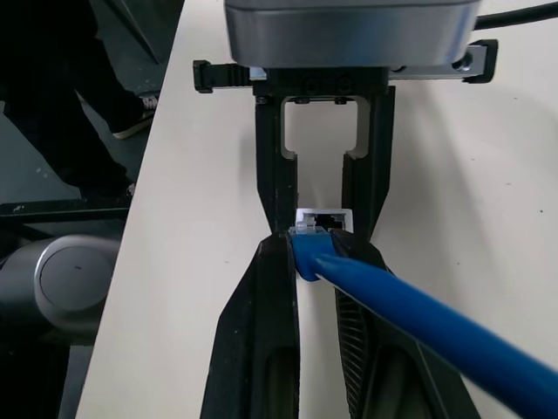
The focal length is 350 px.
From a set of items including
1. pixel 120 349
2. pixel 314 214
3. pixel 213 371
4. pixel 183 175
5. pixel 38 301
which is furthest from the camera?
pixel 38 301

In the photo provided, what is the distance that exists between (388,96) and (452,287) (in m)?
0.082

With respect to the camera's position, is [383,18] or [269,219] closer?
[383,18]

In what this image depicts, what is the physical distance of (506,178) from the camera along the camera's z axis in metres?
0.162

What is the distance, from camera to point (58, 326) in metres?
0.281

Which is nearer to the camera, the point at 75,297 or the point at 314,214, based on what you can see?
the point at 314,214

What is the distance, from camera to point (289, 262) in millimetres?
77

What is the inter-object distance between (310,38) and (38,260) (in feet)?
1.022

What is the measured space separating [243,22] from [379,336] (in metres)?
0.071

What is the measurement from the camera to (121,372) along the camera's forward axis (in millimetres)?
138

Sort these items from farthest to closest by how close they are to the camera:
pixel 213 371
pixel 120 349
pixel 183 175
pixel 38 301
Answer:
pixel 38 301
pixel 183 175
pixel 120 349
pixel 213 371

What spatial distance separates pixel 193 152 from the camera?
18.8 centimetres

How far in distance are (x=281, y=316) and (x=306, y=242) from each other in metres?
0.029

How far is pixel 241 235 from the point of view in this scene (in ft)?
0.528

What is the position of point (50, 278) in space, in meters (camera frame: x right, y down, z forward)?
(-0.189, 0.057, 0.287)

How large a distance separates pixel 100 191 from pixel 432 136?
38.68 inches

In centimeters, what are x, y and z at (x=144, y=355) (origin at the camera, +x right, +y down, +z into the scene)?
(-5.4, 5.9, 14.1)

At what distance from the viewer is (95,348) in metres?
0.143

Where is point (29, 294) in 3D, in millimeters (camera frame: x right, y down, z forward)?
(-199, 68, 277)

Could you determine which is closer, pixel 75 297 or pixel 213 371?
pixel 213 371

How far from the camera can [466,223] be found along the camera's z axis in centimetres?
15.4

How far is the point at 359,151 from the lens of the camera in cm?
13.4

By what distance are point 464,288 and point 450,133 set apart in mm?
82
